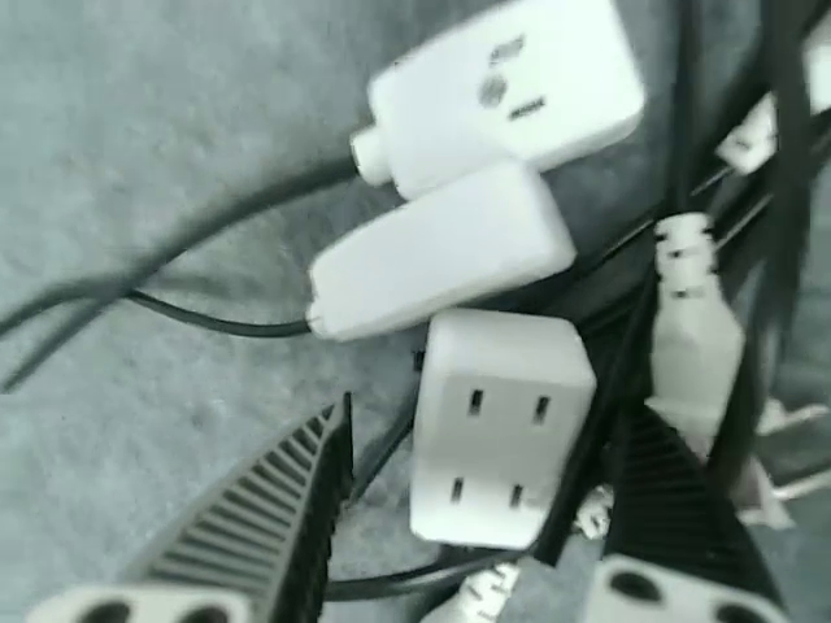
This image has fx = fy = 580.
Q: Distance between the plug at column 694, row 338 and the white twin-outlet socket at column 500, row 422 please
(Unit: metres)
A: 0.041 metres
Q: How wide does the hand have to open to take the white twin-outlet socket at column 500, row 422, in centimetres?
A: 3.3 centimetres
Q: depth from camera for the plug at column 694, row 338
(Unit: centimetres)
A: 11.5 centimetres
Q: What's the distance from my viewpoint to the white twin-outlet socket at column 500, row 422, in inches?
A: 4.5 inches
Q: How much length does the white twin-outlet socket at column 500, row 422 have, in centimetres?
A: 5.2 centimetres
